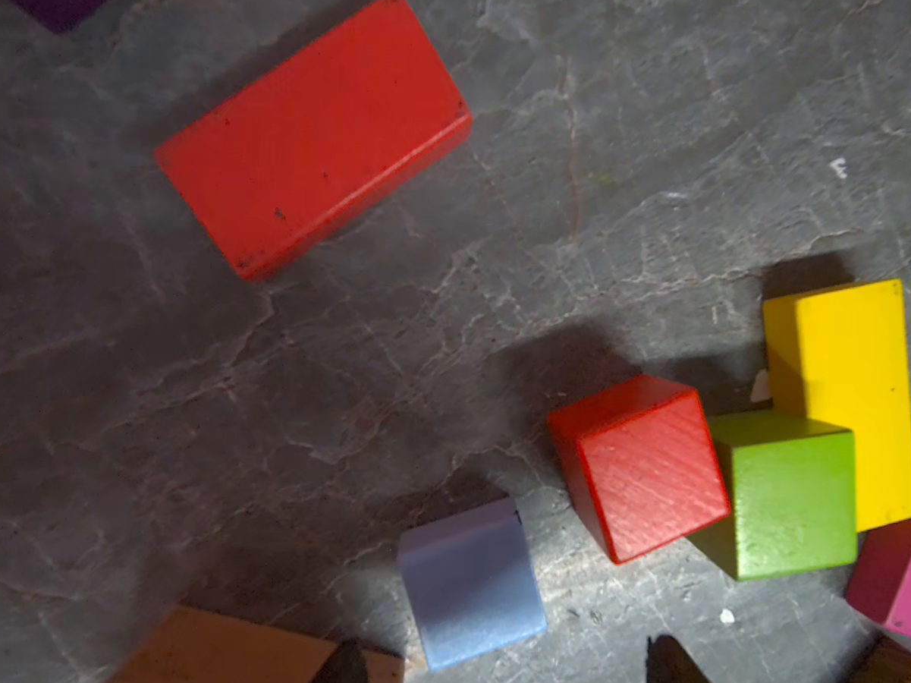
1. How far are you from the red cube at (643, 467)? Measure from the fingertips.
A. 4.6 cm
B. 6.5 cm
A
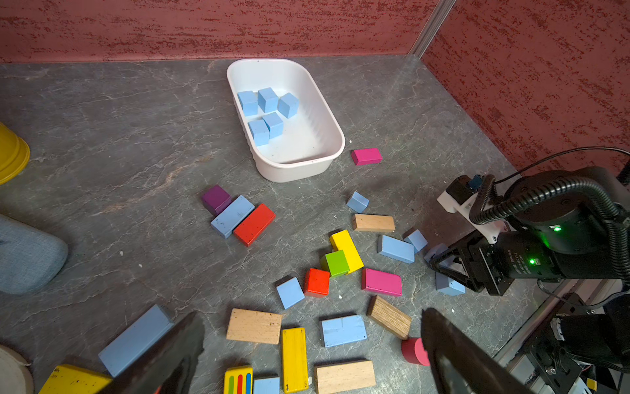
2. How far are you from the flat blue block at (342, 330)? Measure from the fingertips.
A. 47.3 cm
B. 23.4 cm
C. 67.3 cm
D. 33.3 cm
B
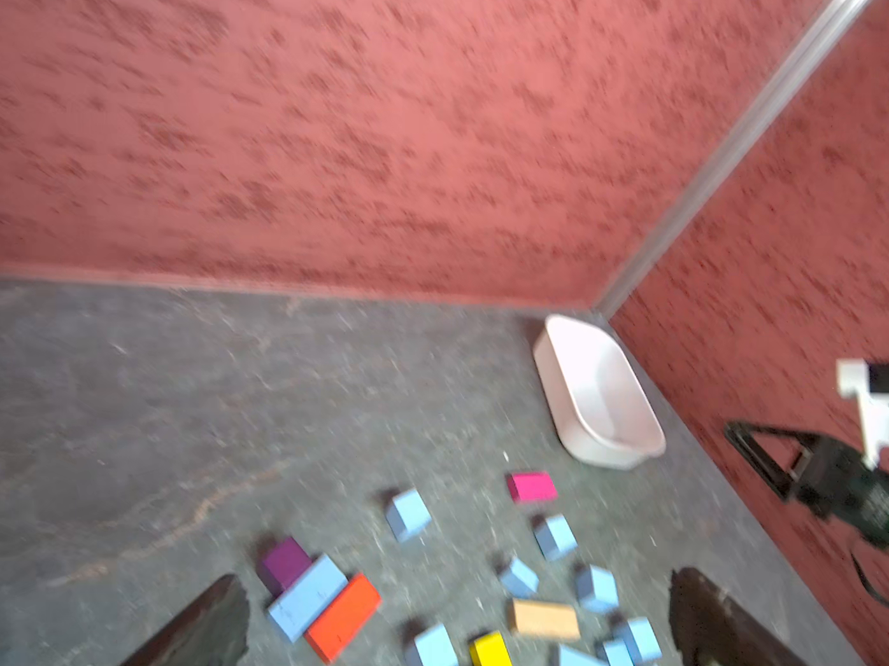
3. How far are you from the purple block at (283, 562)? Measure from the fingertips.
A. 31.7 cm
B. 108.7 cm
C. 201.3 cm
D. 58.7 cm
A
